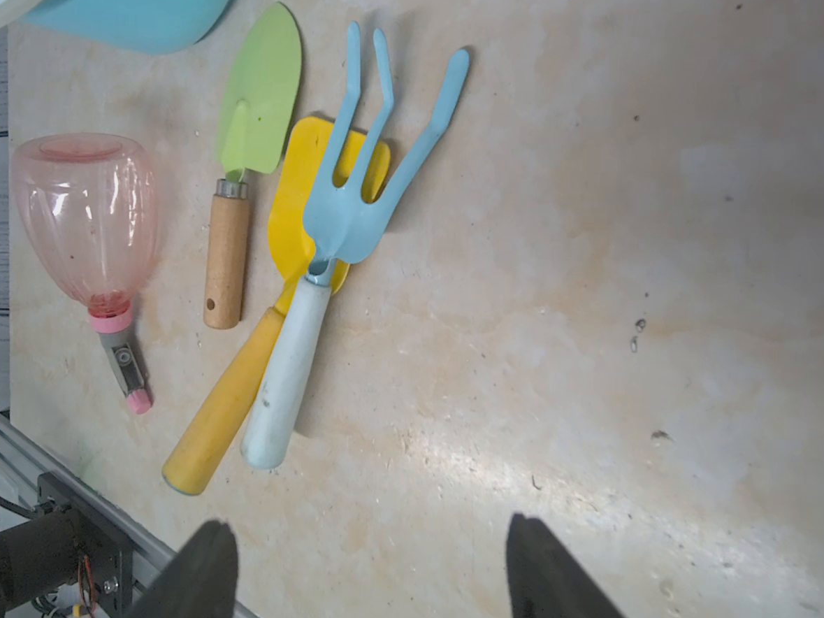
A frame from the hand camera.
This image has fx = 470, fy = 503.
(1) Which way should the pink translucent spray bottle seen at x=81, y=178 slide to reach the farther side edge of the photo, right or left?
A: right B: left
Solution: A
(2) If the gripper moved a little to the left in this view, would it get closer to the pink translucent spray bottle seen at x=81, y=178?
A: no B: yes
Solution: B
